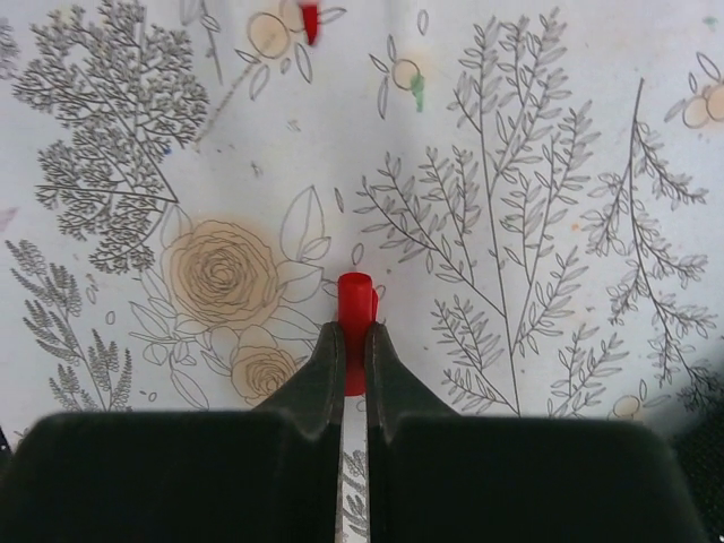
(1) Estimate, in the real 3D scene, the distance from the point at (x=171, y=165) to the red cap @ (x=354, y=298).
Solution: 7.3cm
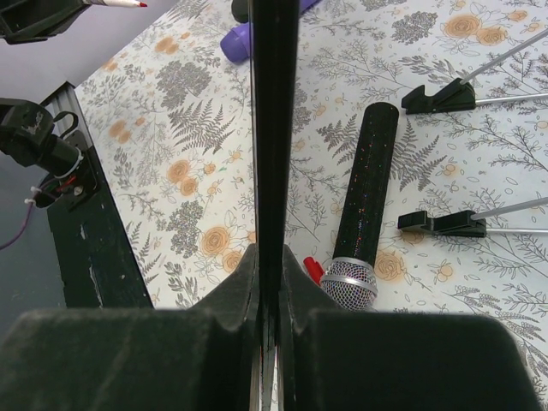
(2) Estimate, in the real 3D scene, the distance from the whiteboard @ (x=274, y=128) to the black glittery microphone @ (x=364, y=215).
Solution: 27.1cm
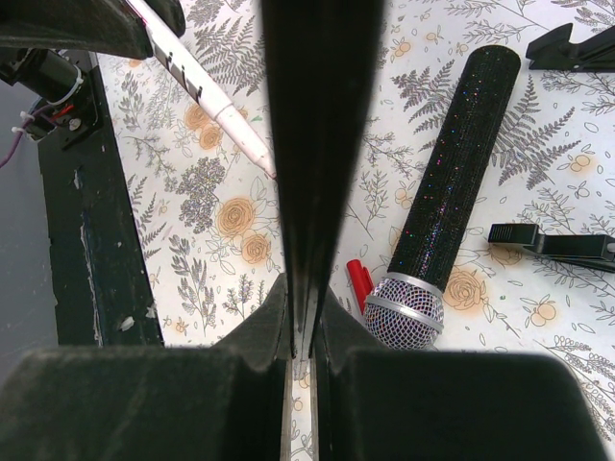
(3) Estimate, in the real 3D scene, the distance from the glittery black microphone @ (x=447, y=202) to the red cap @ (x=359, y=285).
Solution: 8.5cm
